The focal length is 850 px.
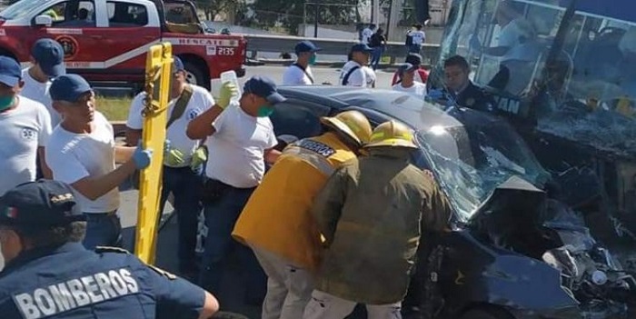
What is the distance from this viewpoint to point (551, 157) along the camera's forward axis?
5762 mm

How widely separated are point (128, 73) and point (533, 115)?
9.85 m

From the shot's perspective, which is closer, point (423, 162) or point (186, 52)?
point (423, 162)

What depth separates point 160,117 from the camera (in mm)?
4699

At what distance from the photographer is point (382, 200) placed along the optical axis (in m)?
4.12

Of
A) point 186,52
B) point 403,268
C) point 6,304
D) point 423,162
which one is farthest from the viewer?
point 186,52

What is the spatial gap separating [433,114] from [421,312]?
138cm

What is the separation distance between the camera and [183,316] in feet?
8.69

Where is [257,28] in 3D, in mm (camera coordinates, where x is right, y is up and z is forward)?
(-2585, 5599, 36562)

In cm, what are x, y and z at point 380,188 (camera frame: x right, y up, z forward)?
(30, -14, 413)

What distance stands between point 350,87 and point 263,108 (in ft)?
4.21

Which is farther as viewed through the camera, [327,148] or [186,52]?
[186,52]

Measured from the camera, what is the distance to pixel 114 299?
2395 mm

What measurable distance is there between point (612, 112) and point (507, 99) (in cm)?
88

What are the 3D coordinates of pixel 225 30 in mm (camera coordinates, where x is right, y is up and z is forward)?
(-2068, 2893, 19156)

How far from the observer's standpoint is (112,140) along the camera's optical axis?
448cm

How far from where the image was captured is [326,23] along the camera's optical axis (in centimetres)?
3606

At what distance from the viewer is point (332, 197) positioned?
13.8 ft

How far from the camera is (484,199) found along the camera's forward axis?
196 inches

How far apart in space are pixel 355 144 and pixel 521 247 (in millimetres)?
1184

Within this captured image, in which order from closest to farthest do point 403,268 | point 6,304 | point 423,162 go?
point 6,304 → point 403,268 → point 423,162

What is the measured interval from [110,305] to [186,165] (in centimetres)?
339
